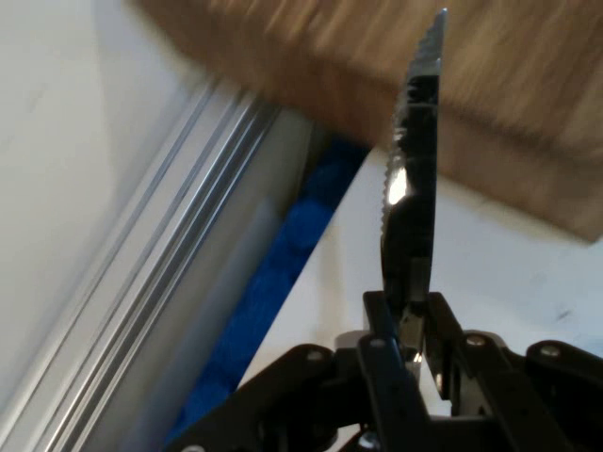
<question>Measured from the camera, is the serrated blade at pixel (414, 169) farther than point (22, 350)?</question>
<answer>nope</answer>
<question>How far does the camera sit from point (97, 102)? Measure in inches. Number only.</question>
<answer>19.4</answer>
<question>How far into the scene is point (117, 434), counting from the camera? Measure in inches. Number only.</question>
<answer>25.3</answer>
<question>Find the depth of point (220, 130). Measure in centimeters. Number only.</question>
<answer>53.0</answer>
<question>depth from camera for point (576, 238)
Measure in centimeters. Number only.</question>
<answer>41.2</answer>
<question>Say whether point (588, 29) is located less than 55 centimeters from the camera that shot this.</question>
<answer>yep</answer>
